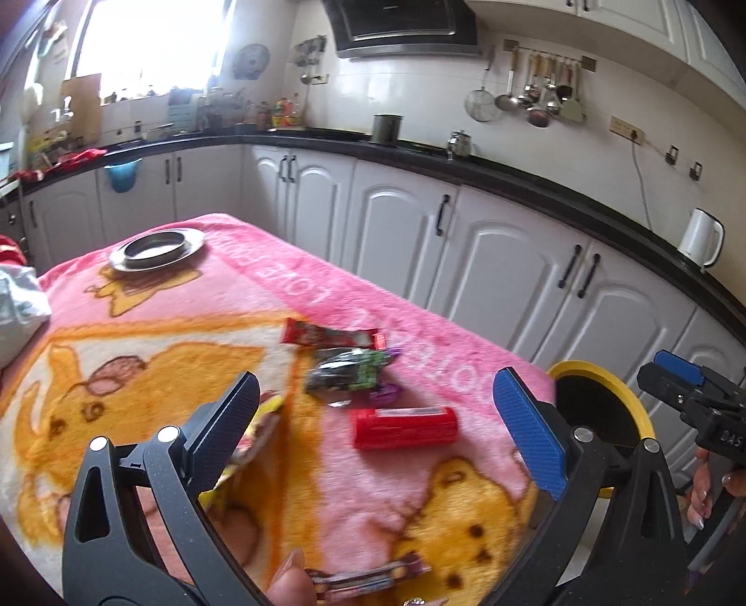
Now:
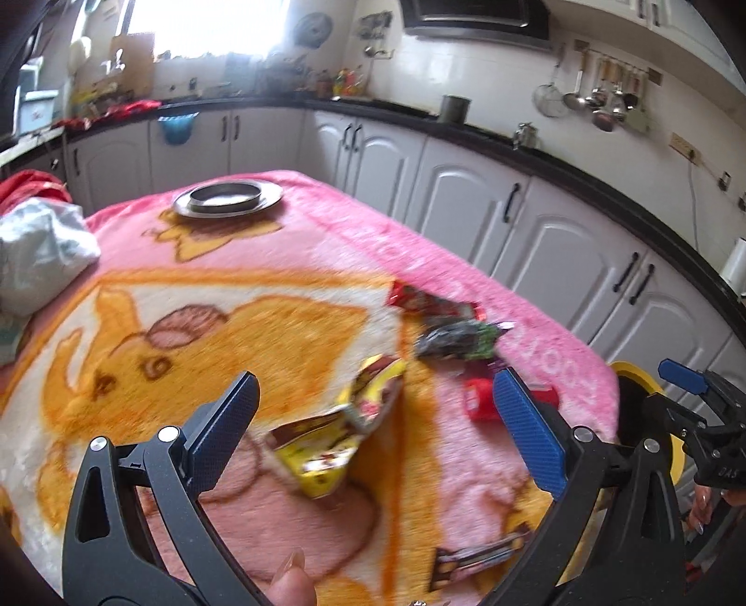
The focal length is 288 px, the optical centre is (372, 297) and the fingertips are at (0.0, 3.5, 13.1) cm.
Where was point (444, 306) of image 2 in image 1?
[337, 338]
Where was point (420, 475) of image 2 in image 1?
[301, 501]
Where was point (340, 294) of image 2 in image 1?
[241, 336]
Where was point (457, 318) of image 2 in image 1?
[349, 348]
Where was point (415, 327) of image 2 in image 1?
[307, 361]
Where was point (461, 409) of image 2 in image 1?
[347, 439]
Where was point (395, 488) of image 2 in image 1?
[276, 512]
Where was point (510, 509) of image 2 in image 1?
[400, 537]
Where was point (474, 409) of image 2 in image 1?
[356, 438]
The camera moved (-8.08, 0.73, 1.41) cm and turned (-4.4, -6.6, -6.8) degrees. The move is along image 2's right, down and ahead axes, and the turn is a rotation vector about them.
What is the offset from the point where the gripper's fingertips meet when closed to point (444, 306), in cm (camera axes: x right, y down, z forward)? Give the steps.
Match in image 1: (337, 338)
Lens distortion: small
Without the rotation = (337, 338) rotated by (4.4, 6.6, 6.8) degrees = (367, 313)
Parallax in x = 367 - 444 = -77 px
Pixels from centre = 367 - 372 = -5 px
Depth = (focal length · move right - pixels from centre · move ahead) / parallax = (288 · (-8.08) - (-5) · 1.41) / (-77) = (-2327.04 - (-7.05)) / (-77) = -2319.99 / (-77) = 30.1 cm
Right of the camera ≈ 7.6 cm
Down from the camera ≈ 1.1 cm
Offset = (right, down, depth) - fingertips = (7.6, 1.1, 30.1) - (0.0, 3.5, 13.1) = (7.6, -2.4, 17.0) cm
If I closed now, would that point be between the fingertips? no
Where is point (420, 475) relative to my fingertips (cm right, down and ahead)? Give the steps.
Match in image 1: (301, 501)
Lens distortion: too large to triangulate
Estimated depth ≈ 16.5 cm
Right of the camera ≈ 3.2 cm
Down from the camera ≈ 12.0 cm
Offset = (right, down, depth) - fingertips = (3.2, 12.0, 16.5) - (0.0, 3.5, 13.1) = (3.2, 8.5, 3.4) cm
If I closed now, would that point be between the fingertips? no
